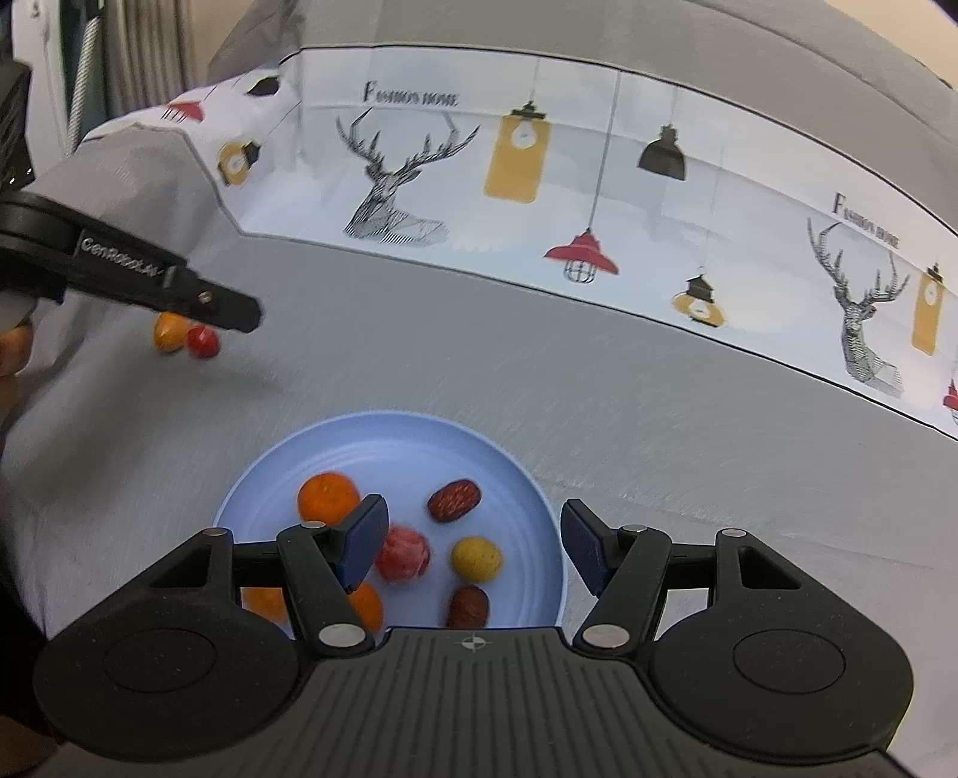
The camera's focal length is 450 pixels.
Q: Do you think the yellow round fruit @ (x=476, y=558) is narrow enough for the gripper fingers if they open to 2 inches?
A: Yes
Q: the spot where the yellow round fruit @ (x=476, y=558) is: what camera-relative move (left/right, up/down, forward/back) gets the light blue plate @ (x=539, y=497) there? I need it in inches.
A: 1.4 left; 1.1 down; 0.9 back
